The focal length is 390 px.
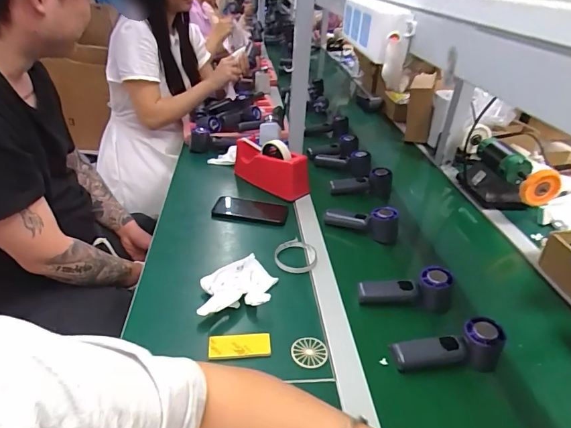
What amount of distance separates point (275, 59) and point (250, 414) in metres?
2.285

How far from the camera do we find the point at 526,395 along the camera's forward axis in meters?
0.588

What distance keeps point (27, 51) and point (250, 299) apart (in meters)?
0.601

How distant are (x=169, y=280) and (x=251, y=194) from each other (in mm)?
320

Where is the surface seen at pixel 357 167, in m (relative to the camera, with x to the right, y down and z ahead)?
(0.189, -0.123, 1.033)

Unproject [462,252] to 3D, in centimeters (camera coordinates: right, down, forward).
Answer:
(41.7, 9.2, 92.8)

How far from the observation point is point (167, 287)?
662mm

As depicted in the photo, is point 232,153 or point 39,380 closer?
point 39,380

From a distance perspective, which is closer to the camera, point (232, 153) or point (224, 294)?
point (224, 294)

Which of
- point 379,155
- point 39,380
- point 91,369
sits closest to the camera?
point 39,380

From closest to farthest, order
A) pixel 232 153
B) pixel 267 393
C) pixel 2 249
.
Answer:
pixel 267 393
pixel 2 249
pixel 232 153

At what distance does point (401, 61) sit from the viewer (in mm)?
409

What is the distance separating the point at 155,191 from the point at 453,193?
0.846 meters

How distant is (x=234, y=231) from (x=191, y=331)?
25.5cm

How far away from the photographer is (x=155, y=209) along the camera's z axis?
1169 millimetres

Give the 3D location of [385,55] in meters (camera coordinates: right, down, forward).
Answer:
(0.100, -0.160, 0.398)

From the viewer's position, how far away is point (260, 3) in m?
2.585

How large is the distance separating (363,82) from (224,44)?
64.9 centimetres

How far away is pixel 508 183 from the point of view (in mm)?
873

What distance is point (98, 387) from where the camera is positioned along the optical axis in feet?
0.887

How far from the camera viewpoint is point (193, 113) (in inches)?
46.88

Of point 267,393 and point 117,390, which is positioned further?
point 267,393

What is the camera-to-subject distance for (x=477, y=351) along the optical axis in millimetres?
533
